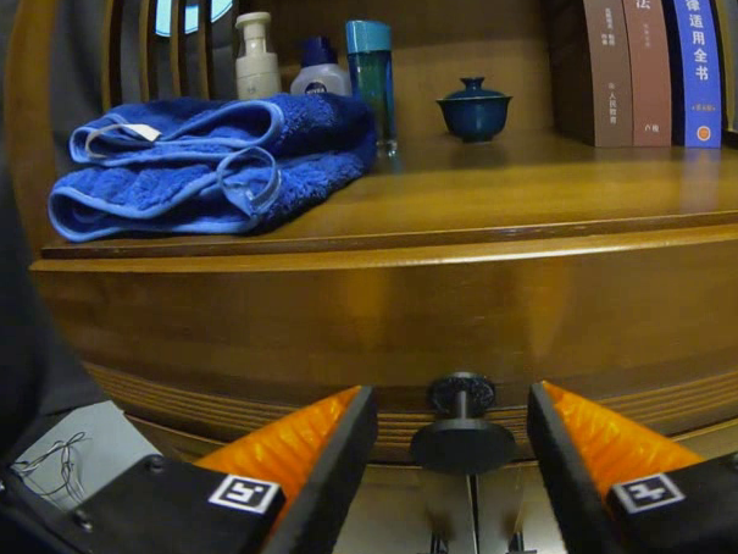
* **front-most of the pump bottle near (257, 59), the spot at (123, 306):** spot at (123, 306)
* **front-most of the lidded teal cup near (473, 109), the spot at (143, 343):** spot at (143, 343)
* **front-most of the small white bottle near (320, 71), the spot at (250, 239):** spot at (250, 239)
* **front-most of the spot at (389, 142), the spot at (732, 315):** spot at (732, 315)
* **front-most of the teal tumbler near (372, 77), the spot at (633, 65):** spot at (633, 65)
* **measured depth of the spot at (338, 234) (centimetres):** 15.0
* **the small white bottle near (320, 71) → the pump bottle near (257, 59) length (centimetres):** 6.5
